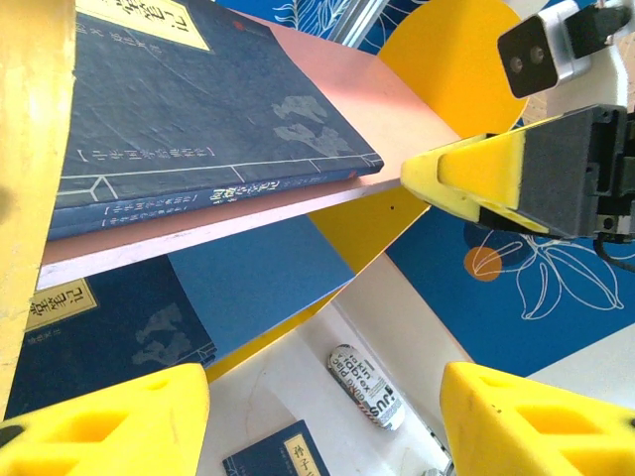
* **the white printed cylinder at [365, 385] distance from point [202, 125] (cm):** 58.7
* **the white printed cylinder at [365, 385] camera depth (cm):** 64.7
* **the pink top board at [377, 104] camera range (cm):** 37.7
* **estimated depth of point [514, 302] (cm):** 64.1
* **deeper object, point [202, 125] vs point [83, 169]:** point [202, 125]
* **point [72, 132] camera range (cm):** 11.1
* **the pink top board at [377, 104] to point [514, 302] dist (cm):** 44.4
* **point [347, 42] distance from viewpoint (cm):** 70.2
